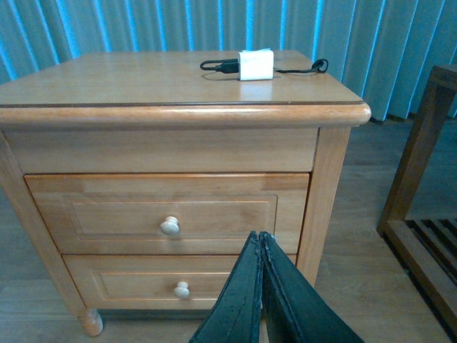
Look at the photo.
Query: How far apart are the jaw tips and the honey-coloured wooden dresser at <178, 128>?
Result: 24.3 cm.
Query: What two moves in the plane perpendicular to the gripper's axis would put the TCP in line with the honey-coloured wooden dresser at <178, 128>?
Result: Left 6.5 cm, then down 4.6 cm.
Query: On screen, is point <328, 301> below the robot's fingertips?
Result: Yes.
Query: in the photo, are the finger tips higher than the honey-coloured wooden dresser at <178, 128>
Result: No.
